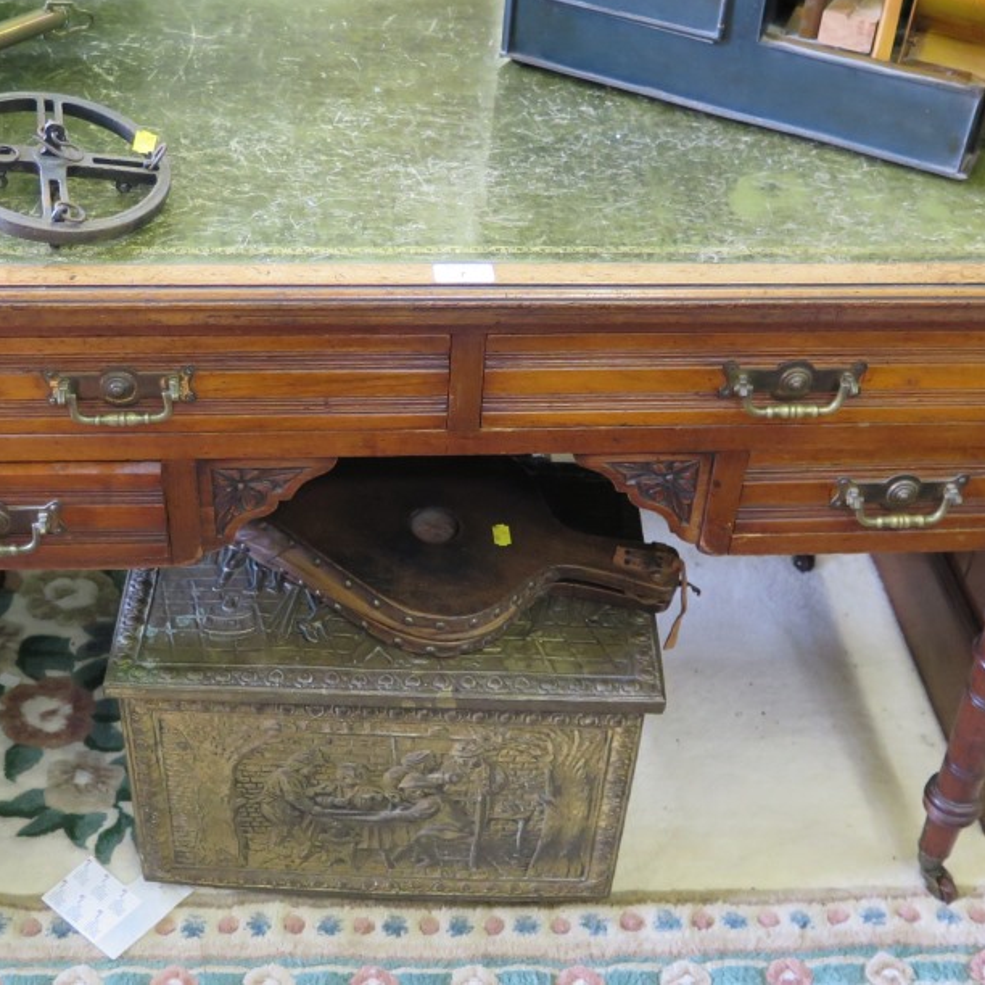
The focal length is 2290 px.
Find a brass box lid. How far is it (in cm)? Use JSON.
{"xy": [354, 662], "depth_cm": 183.5}
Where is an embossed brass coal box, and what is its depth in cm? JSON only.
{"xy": [375, 742], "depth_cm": 186.4}
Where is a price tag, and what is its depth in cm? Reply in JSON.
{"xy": [111, 906], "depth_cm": 196.1}
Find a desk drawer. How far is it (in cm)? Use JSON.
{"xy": [32, 409], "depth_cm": 160.6}
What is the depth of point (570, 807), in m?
1.905
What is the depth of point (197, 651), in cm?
184.7
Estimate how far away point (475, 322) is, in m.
1.570
